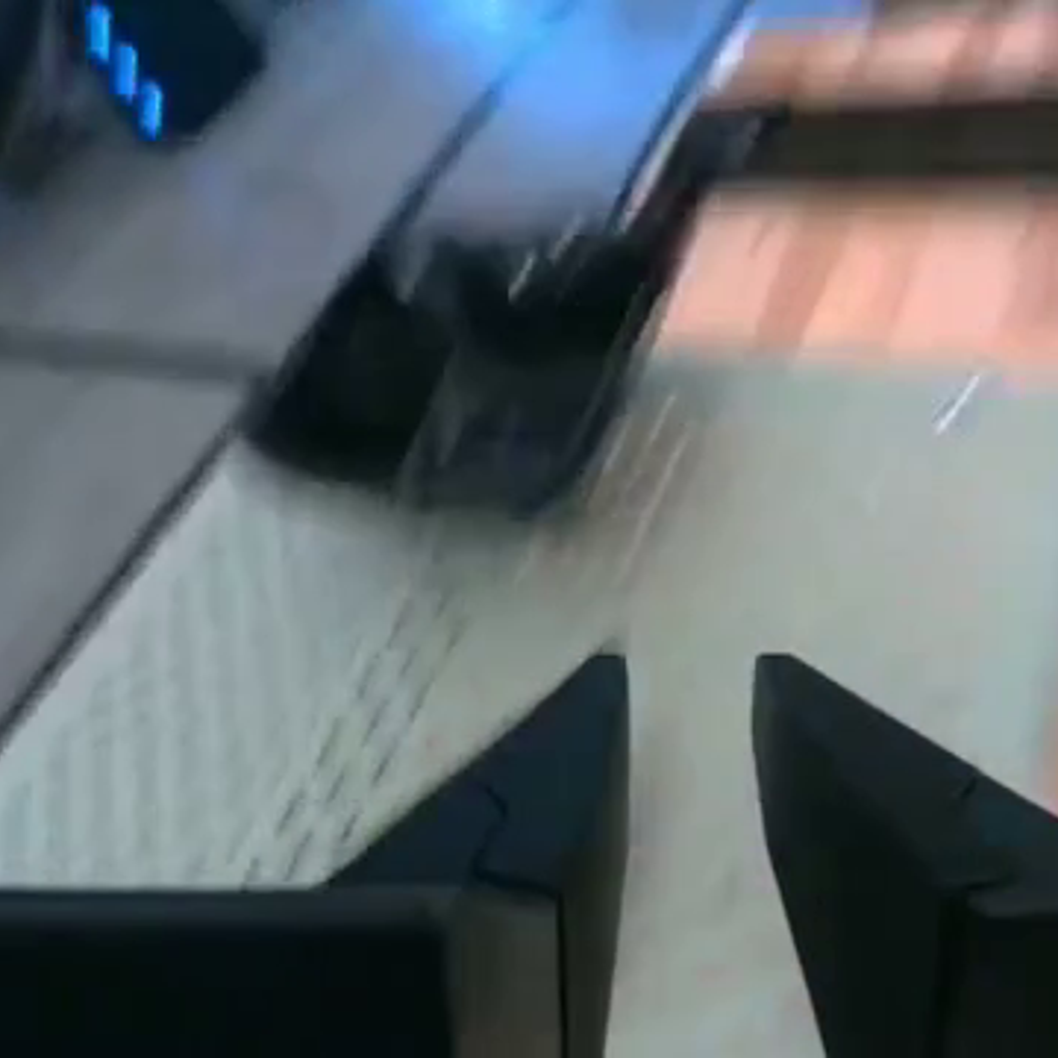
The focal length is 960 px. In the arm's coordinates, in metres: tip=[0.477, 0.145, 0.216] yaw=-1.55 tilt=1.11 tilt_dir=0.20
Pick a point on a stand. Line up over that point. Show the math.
Stand: at (451, 368)
Going straight down, the gripper lands: below the image
Offset right in the image ≈ -0.062 m
Offset up in the image ≈ 0.125 m
Image right, in the arm's axes = (cos(yaw), sin(yaw)) = (cos(-1.55), sin(-1.55)) = (0.021, -1.000)
Image up, in the arm's axes = (-sin(yaw), cos(yaw)) = (1.000, 0.021)
Move = offset right * image right + offset up * image up = -0.062 * (0.021, -1.000) + 0.125 * (1.000, 0.021) = (0.124, 0.065) m
Goal = tip + move = (0.477, 0.145) + (0.124, 0.065) = (0.601, 0.210) m
Distance to move = sqrt(0.124^2 + 0.065^2) = 0.140 m
Already lined up (within 0.02 m)? 0.140 >= 0.02, so no
